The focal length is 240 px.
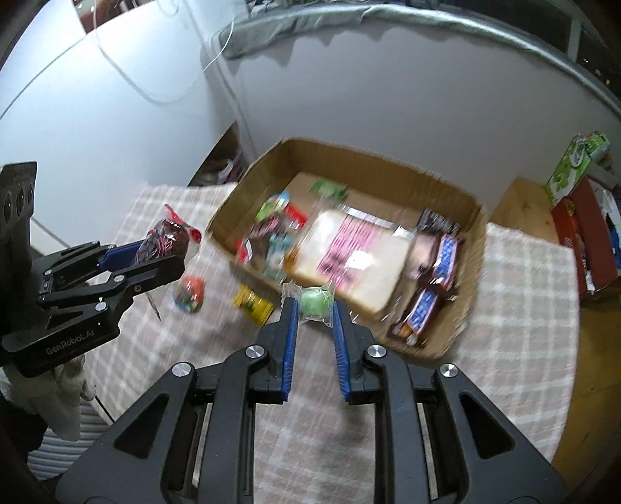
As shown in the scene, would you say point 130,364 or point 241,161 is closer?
point 130,364

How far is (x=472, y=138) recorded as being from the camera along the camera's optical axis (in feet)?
1.701

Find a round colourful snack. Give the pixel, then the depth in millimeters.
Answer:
(188, 295), 262 millimeters

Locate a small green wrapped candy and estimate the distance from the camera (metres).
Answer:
(314,302), 0.121 metres

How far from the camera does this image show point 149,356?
0.241 m

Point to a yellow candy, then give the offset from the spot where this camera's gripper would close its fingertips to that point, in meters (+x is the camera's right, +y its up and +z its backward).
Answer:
[252, 304], offset (-0.065, -0.028, -0.120)

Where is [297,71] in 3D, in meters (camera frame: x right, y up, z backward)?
(-0.038, 0.467, -0.521)

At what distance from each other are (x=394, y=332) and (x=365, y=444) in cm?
11.8

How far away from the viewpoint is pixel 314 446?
171 millimetres

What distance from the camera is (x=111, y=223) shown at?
0.376 metres

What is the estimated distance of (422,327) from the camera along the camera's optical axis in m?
0.191

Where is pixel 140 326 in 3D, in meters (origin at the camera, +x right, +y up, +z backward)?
(-0.247, -0.118, -0.266)

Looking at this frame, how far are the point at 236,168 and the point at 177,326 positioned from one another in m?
0.699

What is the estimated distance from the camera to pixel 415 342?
0.193 m

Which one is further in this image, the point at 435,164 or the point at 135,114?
the point at 435,164

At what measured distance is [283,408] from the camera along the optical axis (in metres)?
0.197

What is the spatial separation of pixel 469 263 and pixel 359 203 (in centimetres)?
15.0

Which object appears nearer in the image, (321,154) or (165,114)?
(321,154)

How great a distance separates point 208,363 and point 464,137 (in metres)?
0.768

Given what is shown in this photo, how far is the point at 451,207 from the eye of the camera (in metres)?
0.231
